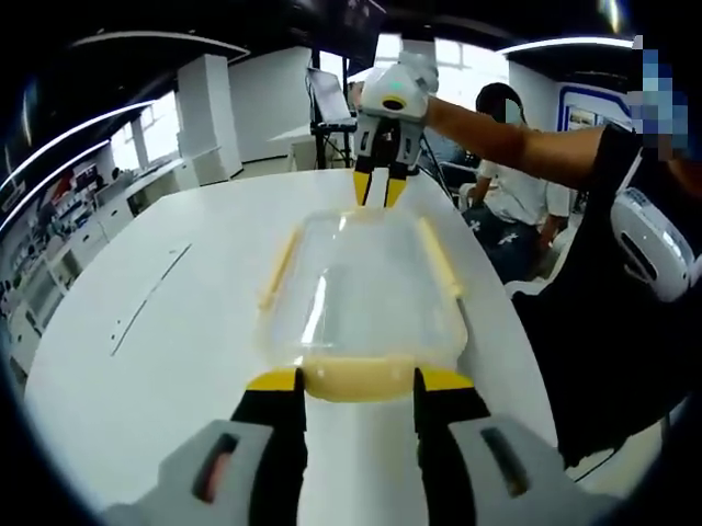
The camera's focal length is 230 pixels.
<question>How far is the spot at pixel [324, 65] from where the picture was taken? A rough figure will do. Say it as you would aloud.</question>
<answer>three hundred twenty-seven centimetres</answer>
<question>Am I right that the spot at pixel [283, 197] is closer to the camera than the spot at pixel [217, 115], or not? Reply YES or NO.</question>
<answer>YES</answer>
<question>In terms of depth, which comes first from the camera: the spot at pixel [249, 83] or the spot at pixel [268, 400]?</question>
<answer>the spot at pixel [268, 400]</answer>
<question>How far does the spot at pixel [421, 129] lie from the point of view of this shot? A rough figure will do. Say it as you would aloud.</question>
<answer>twenty-five centimetres</answer>
